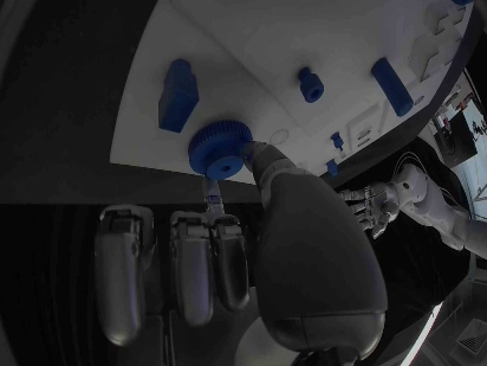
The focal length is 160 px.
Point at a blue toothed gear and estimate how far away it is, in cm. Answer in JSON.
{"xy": [215, 149], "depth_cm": 12.7}
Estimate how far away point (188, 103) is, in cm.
6.5
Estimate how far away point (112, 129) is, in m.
0.086
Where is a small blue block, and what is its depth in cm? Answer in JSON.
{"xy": [180, 95], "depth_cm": 6.0}
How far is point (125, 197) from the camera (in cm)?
15.9
